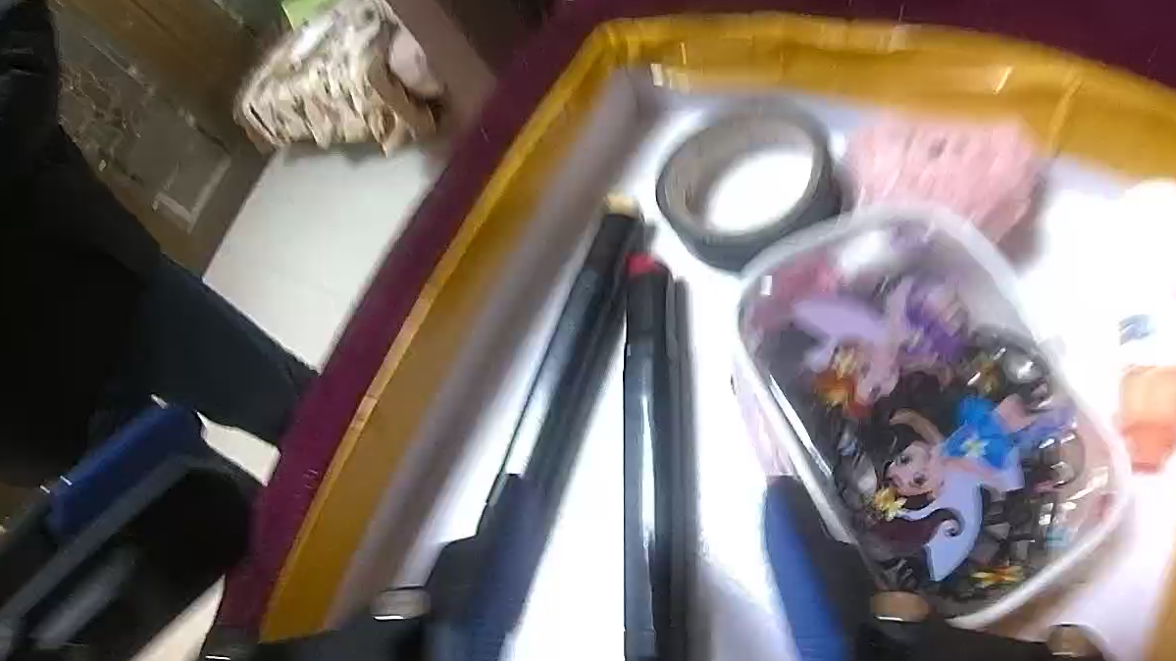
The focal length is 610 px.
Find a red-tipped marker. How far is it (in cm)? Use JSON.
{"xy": [654, 501], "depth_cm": 15.2}
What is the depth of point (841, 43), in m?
0.17
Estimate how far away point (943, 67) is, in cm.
15.0
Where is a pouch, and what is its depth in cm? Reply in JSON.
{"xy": [927, 422], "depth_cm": 11.1}
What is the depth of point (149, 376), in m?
0.55
